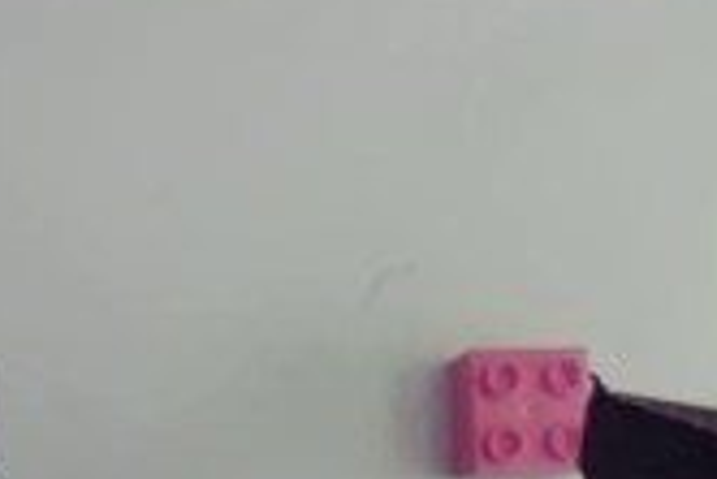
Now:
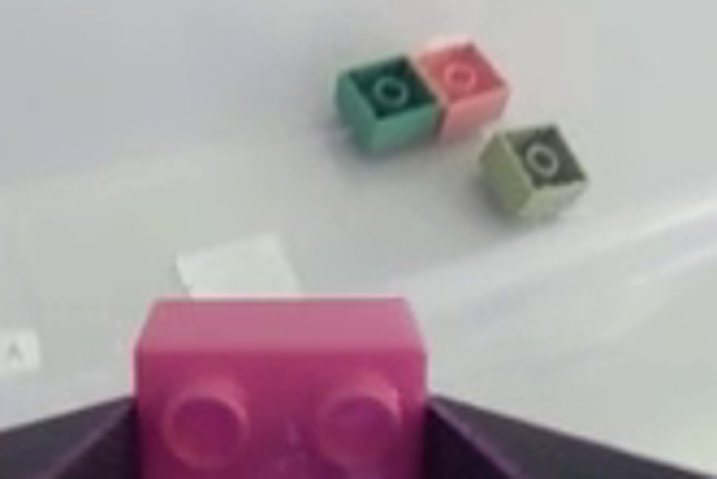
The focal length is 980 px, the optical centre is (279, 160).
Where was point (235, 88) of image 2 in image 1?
out of view
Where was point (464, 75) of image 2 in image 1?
out of view
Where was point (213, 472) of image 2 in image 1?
moved
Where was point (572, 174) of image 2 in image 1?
out of view
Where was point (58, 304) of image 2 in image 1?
out of view
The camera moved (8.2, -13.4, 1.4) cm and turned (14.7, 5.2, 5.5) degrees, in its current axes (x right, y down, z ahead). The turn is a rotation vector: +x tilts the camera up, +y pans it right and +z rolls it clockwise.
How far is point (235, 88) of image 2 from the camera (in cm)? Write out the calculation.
Match in image 1: out of view, so can't triangulate
Depth ≈ 37.8 cm
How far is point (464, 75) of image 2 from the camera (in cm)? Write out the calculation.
Match in image 1: out of view, so can't triangulate
Depth ≈ 39.5 cm
